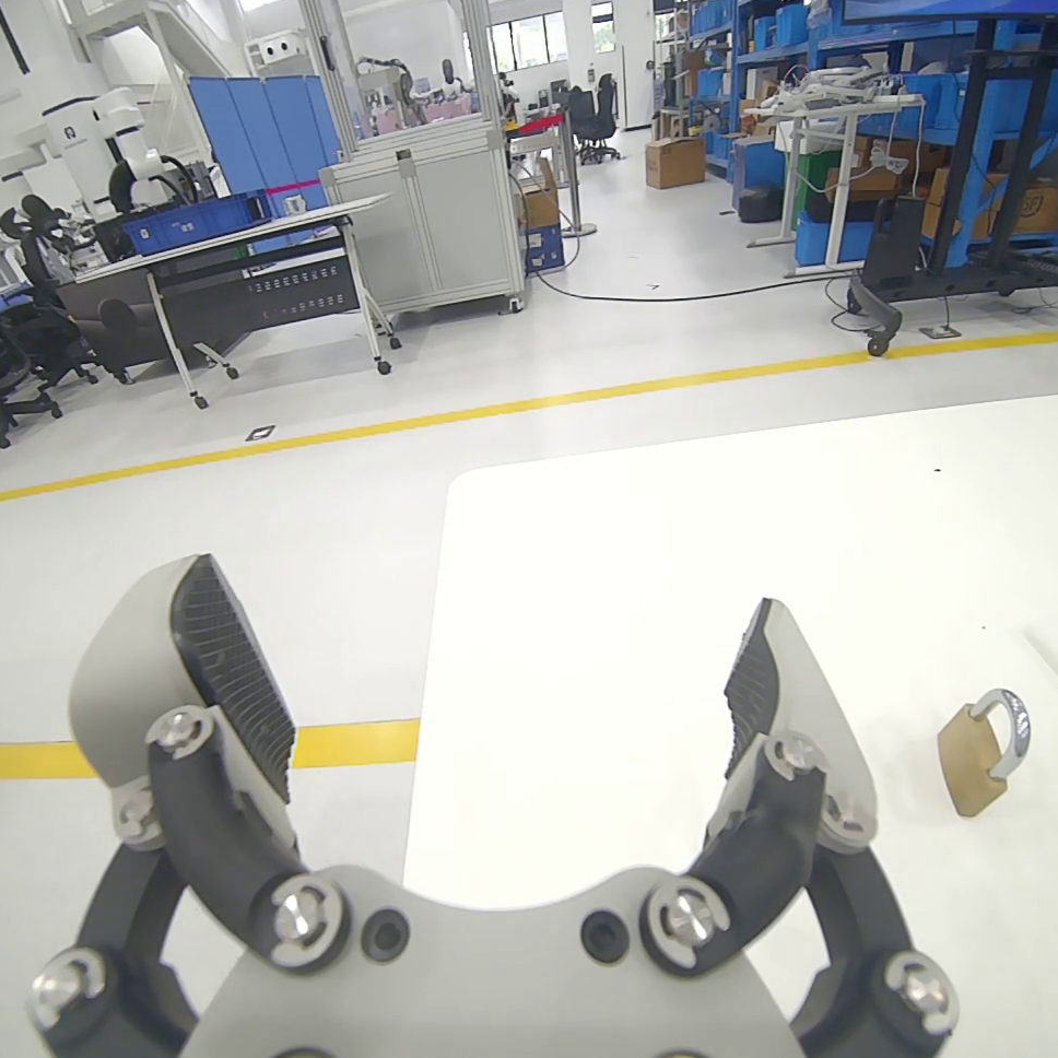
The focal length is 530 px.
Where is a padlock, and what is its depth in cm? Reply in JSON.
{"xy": [982, 756], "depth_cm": 23.1}
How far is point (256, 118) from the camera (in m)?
3.697
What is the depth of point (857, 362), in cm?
201.6
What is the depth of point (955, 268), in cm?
209.8
